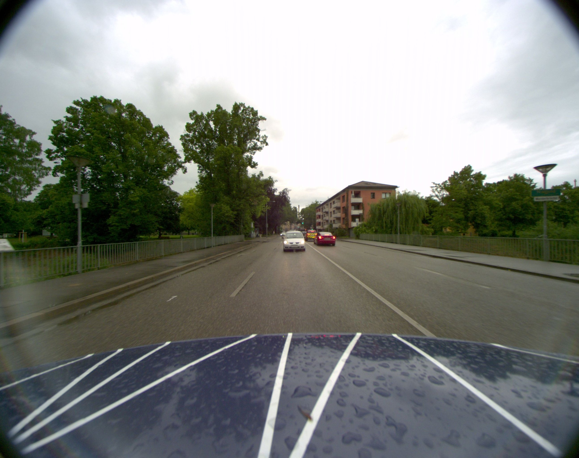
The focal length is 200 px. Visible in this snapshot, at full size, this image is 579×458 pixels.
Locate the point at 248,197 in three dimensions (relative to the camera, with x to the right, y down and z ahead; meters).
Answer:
(-7.43, -5.83, 35.62)

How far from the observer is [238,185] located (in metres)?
33.8

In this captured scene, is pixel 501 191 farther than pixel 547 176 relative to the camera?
Yes

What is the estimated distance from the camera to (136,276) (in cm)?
741

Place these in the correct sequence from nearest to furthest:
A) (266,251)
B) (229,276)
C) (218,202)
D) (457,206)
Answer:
(229,276)
(266,251)
(218,202)
(457,206)

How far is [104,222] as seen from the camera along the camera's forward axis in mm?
28984

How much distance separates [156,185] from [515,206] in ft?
193

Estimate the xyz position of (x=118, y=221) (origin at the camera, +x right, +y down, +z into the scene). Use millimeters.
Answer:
(-21641, -1175, 25585)

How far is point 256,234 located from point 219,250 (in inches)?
1270

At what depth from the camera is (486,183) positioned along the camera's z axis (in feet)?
118

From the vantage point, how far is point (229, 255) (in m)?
14.7

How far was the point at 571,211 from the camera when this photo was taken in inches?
1499

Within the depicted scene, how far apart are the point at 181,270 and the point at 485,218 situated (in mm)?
44948

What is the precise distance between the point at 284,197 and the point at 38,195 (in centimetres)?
5831

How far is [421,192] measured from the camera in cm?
3045

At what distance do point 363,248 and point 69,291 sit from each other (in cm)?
1859

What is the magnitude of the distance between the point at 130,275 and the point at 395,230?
3378cm

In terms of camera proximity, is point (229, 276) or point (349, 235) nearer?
point (229, 276)

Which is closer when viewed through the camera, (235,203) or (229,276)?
(229,276)

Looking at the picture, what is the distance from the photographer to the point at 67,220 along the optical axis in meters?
26.8

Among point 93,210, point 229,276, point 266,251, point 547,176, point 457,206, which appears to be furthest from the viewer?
point 457,206

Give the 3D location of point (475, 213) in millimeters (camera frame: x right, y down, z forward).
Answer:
(31649, -2973, 34828)

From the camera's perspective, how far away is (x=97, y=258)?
8.08m
